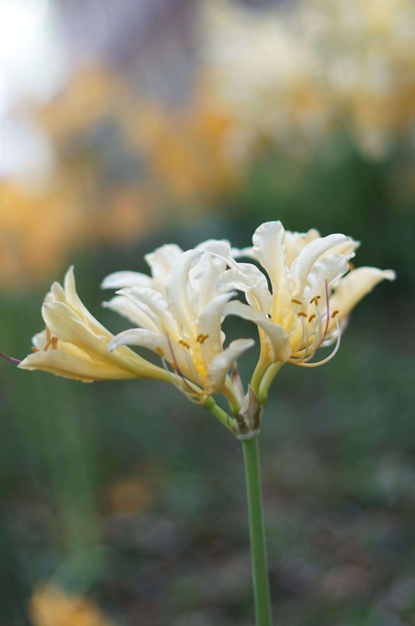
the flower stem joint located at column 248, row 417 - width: 1.1 centimetres
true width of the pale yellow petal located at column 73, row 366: 1.0 centimetres
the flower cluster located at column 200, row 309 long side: 17.3 centimetres
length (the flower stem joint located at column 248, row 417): 2.4 centimetres
